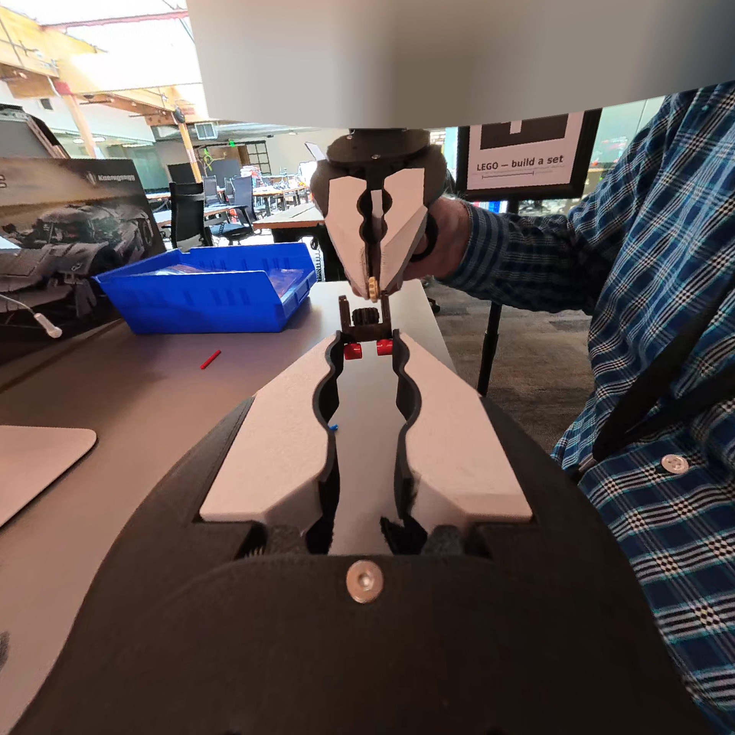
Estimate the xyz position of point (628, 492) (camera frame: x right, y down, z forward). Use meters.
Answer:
(0.145, 0.070, 0.172)

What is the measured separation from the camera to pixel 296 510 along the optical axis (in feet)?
0.219

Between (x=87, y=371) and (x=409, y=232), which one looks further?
(x=87, y=371)

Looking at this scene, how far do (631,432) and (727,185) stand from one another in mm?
133

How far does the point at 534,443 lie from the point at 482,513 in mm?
26

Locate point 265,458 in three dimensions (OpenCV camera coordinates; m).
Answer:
(-0.025, 0.022, 0.074)

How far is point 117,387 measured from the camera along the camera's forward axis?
0.392 metres

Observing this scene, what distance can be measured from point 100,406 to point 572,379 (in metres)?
1.849

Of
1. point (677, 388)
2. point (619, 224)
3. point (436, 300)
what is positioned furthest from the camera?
point (436, 300)

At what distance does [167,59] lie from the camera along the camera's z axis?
4.643 metres

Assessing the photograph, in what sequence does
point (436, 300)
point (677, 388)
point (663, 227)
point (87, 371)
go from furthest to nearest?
point (436, 300) → point (87, 371) → point (663, 227) → point (677, 388)

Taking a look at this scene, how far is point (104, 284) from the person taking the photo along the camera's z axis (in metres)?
0.473

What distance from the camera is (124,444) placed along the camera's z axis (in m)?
0.303

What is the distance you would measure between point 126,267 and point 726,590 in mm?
739

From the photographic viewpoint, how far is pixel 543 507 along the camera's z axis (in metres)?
0.064

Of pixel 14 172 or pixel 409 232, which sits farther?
pixel 14 172

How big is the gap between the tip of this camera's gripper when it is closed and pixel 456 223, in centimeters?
19.5

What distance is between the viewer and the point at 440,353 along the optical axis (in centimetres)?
41.8

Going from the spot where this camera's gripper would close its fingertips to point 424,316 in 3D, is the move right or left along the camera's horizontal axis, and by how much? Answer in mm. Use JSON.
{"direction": "right", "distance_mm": 97}

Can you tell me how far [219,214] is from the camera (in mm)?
3709

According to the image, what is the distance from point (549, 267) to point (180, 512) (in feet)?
1.243

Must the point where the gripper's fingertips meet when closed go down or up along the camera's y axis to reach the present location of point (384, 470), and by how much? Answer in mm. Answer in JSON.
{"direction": "down", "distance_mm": 102}

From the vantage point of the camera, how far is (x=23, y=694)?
0.154 metres

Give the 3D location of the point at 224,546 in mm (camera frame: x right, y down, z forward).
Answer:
(-27, 33, 57)

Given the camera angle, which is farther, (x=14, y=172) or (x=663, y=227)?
(x=14, y=172)

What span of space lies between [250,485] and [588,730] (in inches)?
2.49

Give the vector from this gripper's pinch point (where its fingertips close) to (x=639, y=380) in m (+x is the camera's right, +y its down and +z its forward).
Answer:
(0.155, 0.023, 0.024)
